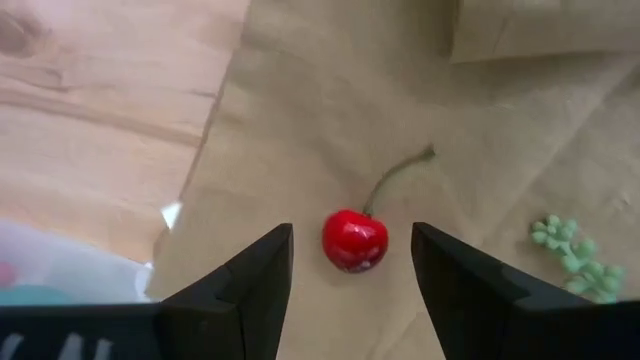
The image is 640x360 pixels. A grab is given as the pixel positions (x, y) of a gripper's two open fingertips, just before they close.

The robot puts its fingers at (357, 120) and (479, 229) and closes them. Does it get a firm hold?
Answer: No

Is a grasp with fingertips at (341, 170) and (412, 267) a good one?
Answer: No

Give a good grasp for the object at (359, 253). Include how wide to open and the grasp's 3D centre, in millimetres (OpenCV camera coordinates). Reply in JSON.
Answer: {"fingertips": [[304, 256], [410, 211]], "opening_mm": 46, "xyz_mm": [10, 21, 123]}

